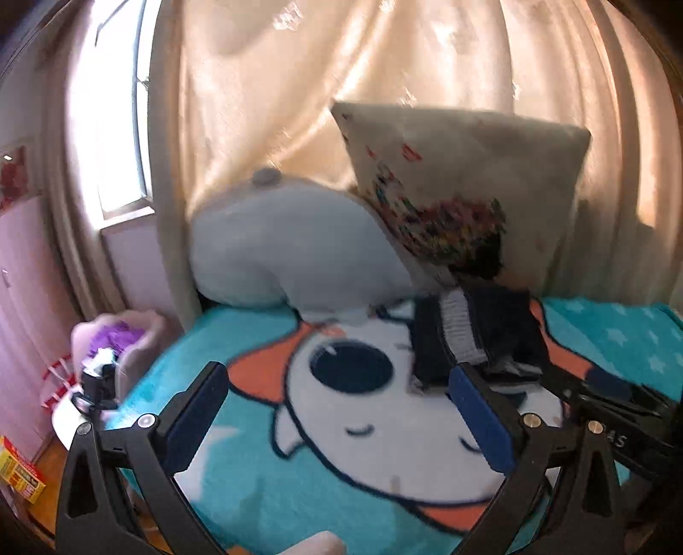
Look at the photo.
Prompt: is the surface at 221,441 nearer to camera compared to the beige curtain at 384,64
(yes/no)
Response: yes

